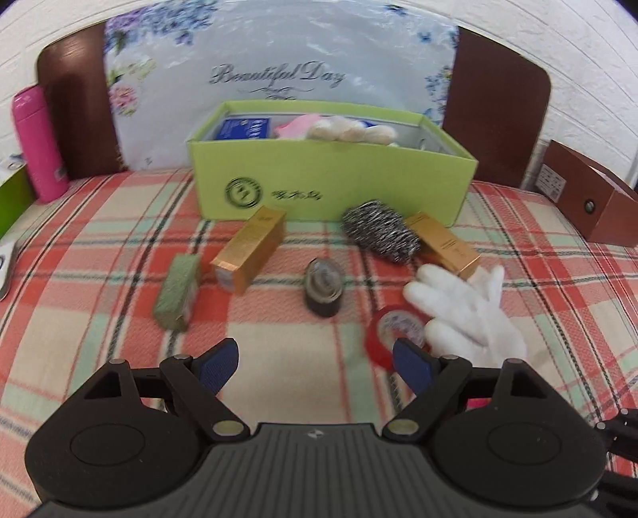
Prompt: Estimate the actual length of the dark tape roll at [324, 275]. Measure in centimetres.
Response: 4.7 centimetres

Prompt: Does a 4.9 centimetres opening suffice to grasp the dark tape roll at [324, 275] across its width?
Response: yes

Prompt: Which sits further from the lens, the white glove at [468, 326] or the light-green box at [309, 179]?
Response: the light-green box

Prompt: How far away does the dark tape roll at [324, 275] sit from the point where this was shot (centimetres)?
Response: 22.5 centimetres

